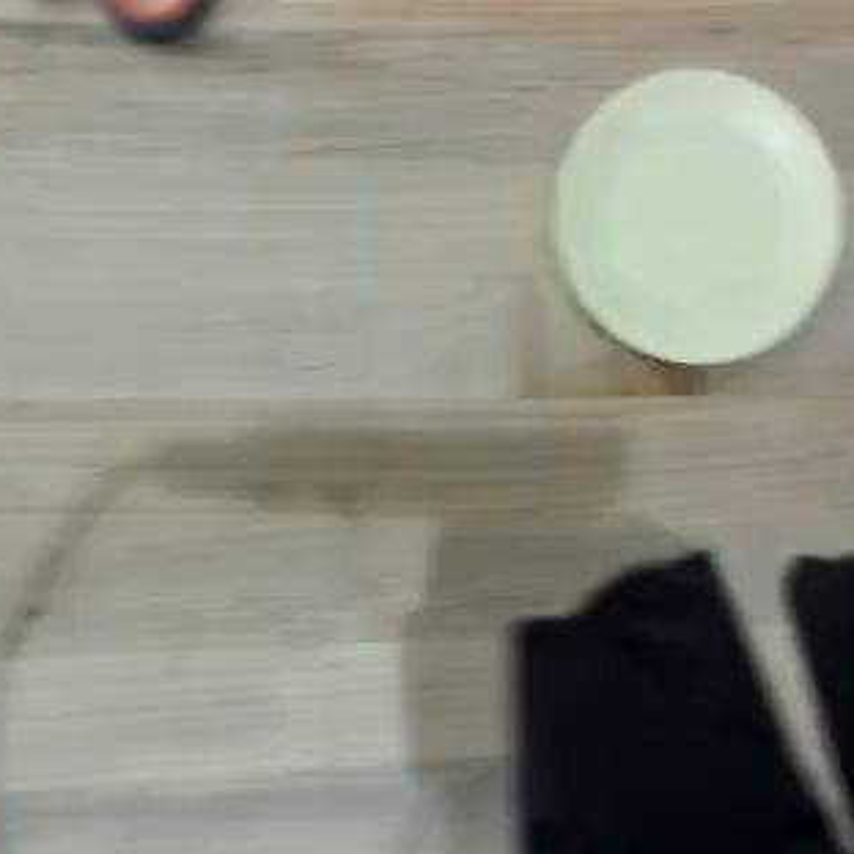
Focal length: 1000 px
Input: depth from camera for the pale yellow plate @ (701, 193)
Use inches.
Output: The camera is 15.4 inches from the pale yellow plate @ (701, 193).
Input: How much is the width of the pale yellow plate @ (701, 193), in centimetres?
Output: About 11.4 centimetres, judging by the image.
